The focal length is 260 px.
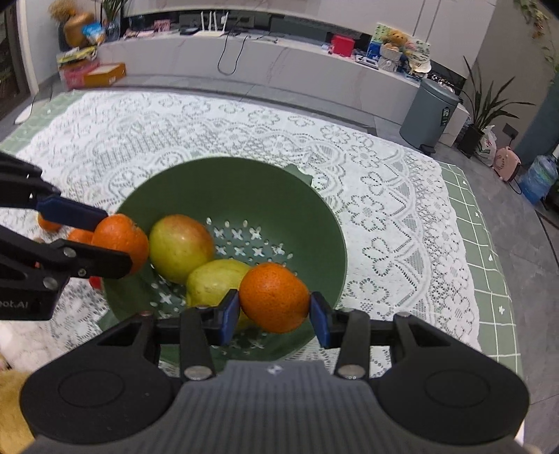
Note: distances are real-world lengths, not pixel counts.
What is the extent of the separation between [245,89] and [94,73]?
1.262m

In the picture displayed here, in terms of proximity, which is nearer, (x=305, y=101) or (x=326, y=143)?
(x=326, y=143)

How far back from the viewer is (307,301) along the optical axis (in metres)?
0.144

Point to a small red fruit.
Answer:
(95,282)

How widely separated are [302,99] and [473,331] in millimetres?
1566

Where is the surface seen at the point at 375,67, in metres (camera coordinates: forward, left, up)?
(1.298, -0.618, 1.043)

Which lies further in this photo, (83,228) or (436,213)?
(436,213)

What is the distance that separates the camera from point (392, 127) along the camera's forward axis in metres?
1.462

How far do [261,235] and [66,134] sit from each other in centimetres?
48.2

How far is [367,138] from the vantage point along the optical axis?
1.589ft

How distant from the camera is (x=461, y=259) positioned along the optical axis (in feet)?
1.071

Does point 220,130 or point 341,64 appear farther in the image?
point 341,64

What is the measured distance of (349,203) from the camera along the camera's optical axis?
1.176 feet

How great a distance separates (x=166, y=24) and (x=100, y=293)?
2.175 meters

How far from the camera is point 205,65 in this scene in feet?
4.766

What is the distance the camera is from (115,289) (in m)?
0.171

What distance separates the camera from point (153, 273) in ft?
0.798

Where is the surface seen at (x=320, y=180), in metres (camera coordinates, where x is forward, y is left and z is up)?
(0.376, -0.066, 0.080)
